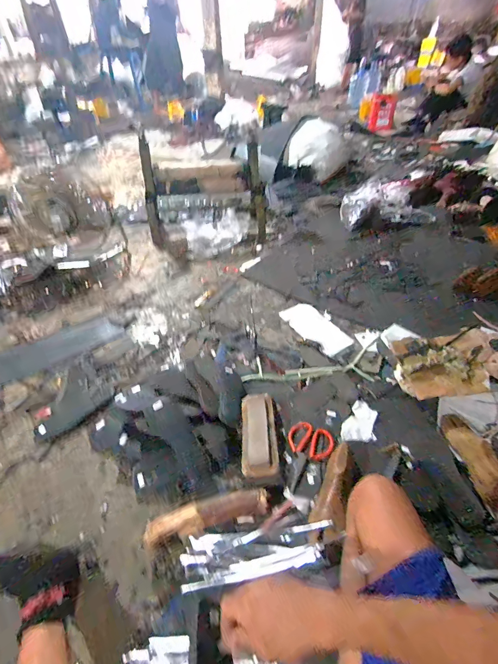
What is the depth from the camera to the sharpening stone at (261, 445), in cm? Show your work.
Edge pixels: (257, 394), (263, 485)
Real size parallel to the image plane: about 24.1 cm
Apparent size = sqrt((263 - 257)^2 + (485 - 394)^2) = 91 px
Focal length: about 330 px
Distance from the camera = focal length * real size / apparent size = 330 * 24.1 / 91 = 87.4 cm
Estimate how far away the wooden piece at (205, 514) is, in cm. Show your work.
Edge pixels: (144, 533), (268, 495)
Real size parallel to the image plane: about 29.0 cm
Apparent size = sqrt((268 - 144)^2 + (533 - 495)^2) = 130 px
Distance from the camera = focal length * real size / apparent size = 330 * 29.0 / 130 = 73.6 cm
